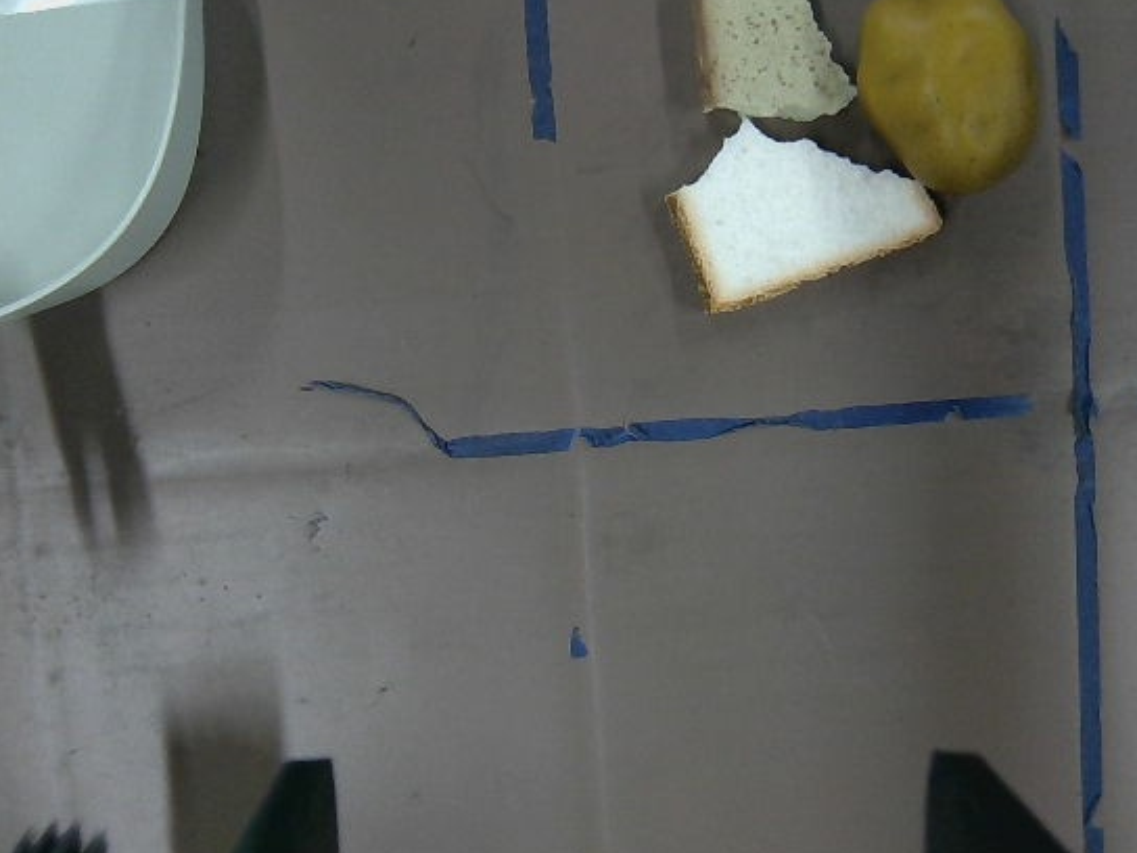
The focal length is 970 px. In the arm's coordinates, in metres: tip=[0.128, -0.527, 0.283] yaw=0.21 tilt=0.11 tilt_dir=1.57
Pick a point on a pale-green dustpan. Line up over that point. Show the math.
Pale-green dustpan: at (42, 72)
Spot straight below the gripper: (571, 551)
Gap right in the image ≈ -0.228 m
Gap up in the image ≈ 0.218 m
Image right, in the arm's axes = (cos(yaw), sin(yaw)) = (cos(0.21), sin(0.21)) = (0.978, 0.208)
Image up, in the arm's axes = (-sin(yaw), cos(yaw)) = (-0.208, 0.978)
Move = gap right × image right + gap up × image up = -0.228 × (0.978, 0.208) + 0.218 × (-0.208, 0.978) = (-0.268, 0.166) m
New position = tip + move = (0.128, -0.527) + (-0.268, 0.166) = (-0.140, -0.361) m
Length of the move = √((-0.268)² + 0.166²) = 0.315 m
Lined up to begin with (within 0.02 m)? 0.315 ≥ 0.02, so no
